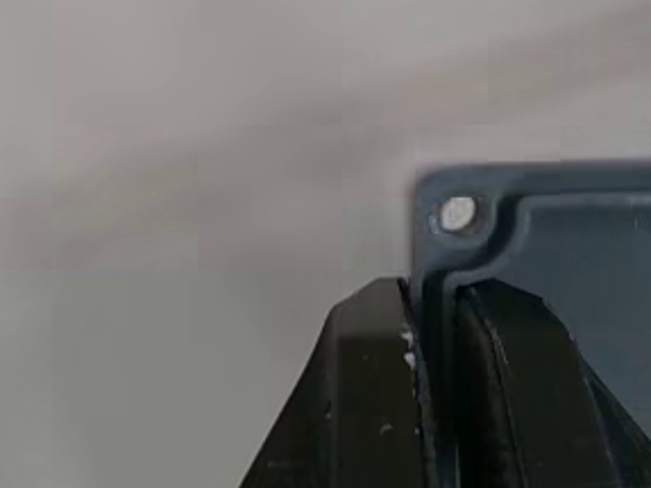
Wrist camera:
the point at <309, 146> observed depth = 0.183 m
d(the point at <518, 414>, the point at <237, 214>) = 0.114 m
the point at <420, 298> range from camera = 0.089 m
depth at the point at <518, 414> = 0.068 m
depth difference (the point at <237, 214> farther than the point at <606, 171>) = 0.089 m
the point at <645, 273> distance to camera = 0.098 m
